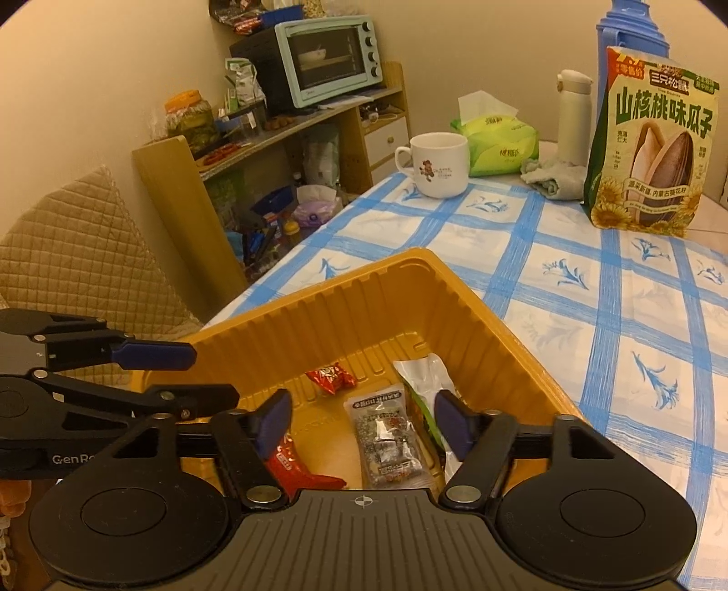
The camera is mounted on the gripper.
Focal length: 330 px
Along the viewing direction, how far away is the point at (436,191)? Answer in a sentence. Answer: The depth is 45.4 cm.
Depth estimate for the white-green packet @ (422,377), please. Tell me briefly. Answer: Looks like 23.5 cm.
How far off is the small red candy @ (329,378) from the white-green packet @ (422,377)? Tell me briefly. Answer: Estimated: 6.9 cm.
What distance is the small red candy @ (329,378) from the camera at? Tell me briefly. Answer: 25.2 cm or so.
